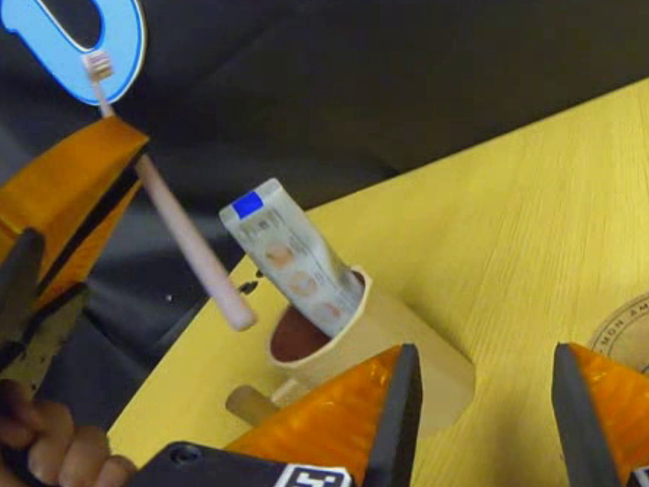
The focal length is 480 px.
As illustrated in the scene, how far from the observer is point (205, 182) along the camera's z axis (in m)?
0.683

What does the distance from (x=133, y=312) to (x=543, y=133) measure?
0.962 meters

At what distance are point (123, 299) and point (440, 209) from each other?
0.835m

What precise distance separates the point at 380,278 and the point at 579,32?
11.87 inches

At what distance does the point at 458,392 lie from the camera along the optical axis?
23.5 cm

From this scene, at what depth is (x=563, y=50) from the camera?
33.0cm

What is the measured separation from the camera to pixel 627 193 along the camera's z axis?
0.827ft

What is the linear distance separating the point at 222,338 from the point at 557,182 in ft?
1.618

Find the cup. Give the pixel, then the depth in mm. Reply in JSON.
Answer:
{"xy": [380, 337], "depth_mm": 223}

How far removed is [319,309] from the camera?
0.236m

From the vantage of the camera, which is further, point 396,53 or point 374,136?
point 374,136

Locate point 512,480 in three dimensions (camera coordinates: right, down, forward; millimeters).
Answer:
(74, 132, 185)

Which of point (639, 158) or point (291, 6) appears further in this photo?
point (291, 6)

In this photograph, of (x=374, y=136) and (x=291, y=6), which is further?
(x=374, y=136)

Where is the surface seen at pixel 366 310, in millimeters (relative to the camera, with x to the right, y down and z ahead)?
(18, 36, 222)

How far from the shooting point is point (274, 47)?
448mm

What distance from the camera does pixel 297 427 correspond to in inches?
4.53

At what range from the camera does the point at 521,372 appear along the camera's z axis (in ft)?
0.753
